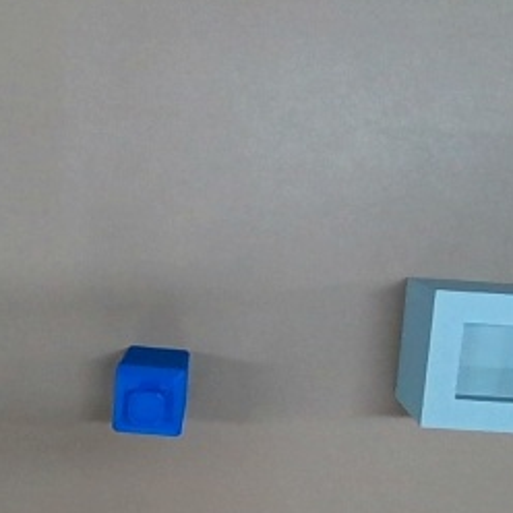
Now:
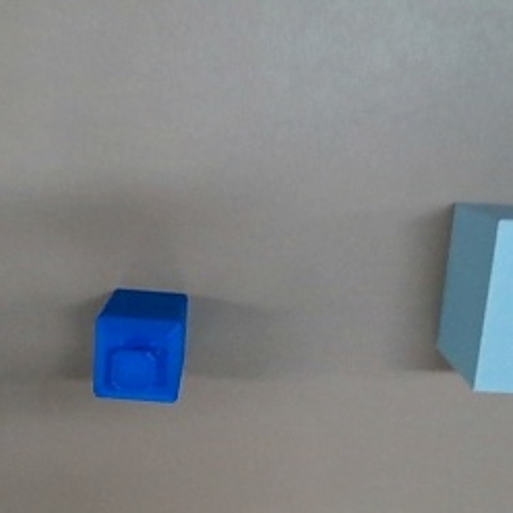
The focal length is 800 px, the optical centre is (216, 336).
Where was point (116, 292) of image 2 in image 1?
[131, 348]
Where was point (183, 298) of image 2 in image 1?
[185, 353]
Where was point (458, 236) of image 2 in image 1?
[409, 305]
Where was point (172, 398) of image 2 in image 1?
[177, 432]
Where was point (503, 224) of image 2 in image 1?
[439, 293]
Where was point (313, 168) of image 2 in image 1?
[291, 249]
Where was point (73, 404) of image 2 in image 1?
[92, 440]
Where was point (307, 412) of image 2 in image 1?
[287, 451]
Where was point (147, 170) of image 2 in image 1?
[158, 249]
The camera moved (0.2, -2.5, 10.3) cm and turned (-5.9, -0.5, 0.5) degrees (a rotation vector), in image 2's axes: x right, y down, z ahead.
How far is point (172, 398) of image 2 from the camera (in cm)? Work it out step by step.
Same point in image 1: (177, 432)
Lens distortion: small
With the camera's turn undone = (177, 432) rotated by (5.9, 0.5, -0.5) degrees = (185, 349)
Disparity in y = 349 - 398 = -49 px
Pixels from centre = 349 - 336 = 13 px
Depth = (focal length · move down - pixels from centre · move ahead) / disparity = (800 · (-2.5) - 13 · 10.3) / (-49) = (-2000 - 133.9) / (-49) = -2133.9 / (-49) = 43.5 cm
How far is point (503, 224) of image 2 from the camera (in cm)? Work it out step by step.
Same point in image 1: (439, 293)
Lens distortion: small
With the camera's turn undone = (439, 293) rotated by (5.9, 0.5, -0.5) degrees = (448, 207)
Disparity in x = 448 - 503 = -55 px
Pixels from centre = 448 - 216 = 232 px
Depth = (focal length · move right - pixels from centre · move ahead) / disparity = (800 · 0.2 - 232 · 10.3) / (-55) = (160 - 2389.6) / (-55) = -2229.6 / (-55) = 40.5 cm
